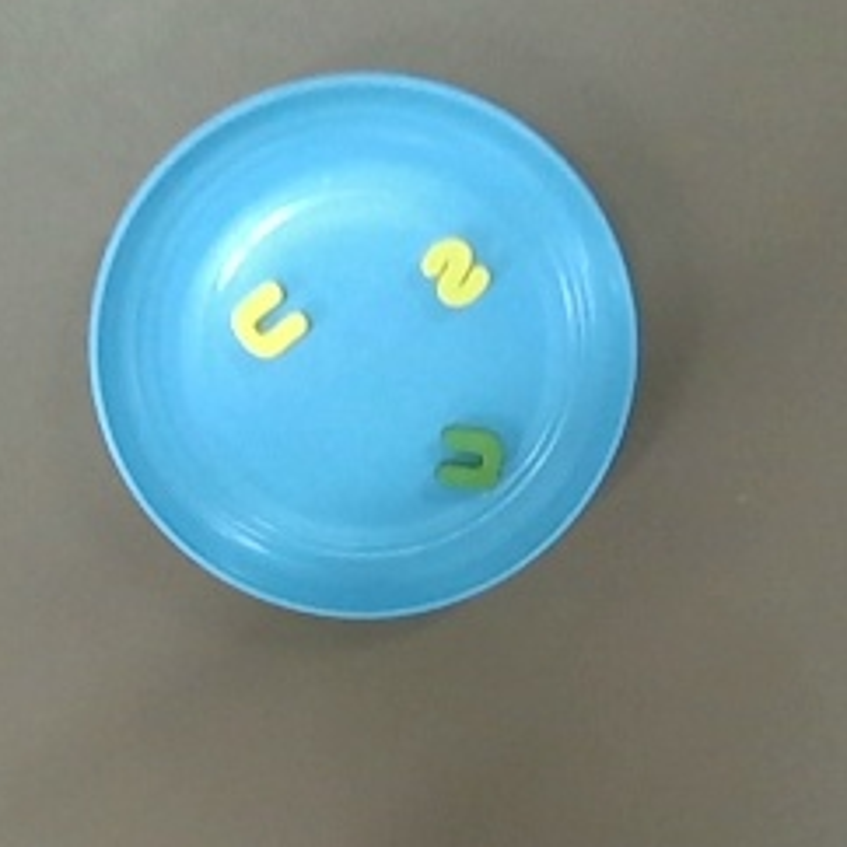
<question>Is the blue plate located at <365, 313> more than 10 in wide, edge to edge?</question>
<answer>No</answer>
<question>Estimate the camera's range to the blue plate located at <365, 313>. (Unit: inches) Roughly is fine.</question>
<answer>~20 in</answer>
